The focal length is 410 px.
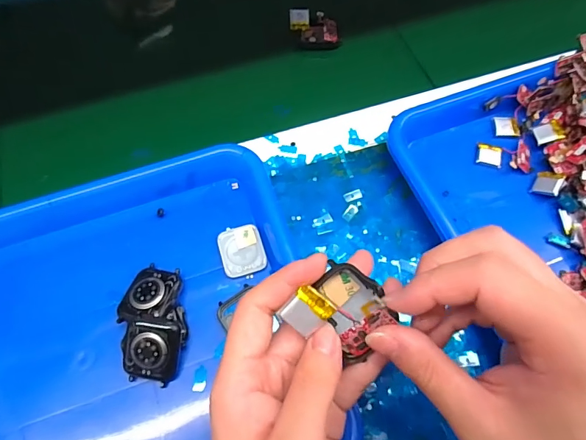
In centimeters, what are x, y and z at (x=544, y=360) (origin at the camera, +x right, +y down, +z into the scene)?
(9.4, 5.3, 15.5)

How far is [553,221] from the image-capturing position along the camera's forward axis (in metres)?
0.33

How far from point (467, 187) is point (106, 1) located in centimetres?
102.3

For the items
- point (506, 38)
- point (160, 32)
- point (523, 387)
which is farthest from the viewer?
point (506, 38)

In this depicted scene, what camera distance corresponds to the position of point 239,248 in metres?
0.32

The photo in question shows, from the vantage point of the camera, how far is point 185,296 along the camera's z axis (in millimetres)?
317

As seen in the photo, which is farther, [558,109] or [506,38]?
[506,38]

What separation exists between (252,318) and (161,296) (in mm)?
121

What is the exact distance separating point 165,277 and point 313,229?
12.1 cm

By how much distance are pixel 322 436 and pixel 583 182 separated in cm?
28.6

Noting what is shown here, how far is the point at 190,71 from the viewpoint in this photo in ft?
3.60

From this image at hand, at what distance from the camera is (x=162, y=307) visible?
0.937 ft

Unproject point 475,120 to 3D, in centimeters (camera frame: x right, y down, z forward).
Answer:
(16.1, -8.8, 36.3)

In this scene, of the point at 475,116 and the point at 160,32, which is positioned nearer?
the point at 475,116

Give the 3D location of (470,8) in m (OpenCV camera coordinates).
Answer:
(0.578, -0.693, 1.343)

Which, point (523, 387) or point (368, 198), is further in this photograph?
point (368, 198)

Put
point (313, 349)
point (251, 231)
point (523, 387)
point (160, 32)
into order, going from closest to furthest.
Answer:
point (523, 387) < point (313, 349) < point (251, 231) < point (160, 32)

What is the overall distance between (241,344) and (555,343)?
0.412ft

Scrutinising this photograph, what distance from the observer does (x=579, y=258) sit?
30.9 cm

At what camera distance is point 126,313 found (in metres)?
0.29

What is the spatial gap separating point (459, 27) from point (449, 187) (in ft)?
4.28

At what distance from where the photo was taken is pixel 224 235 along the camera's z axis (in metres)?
0.32

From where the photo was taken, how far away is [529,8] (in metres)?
1.22
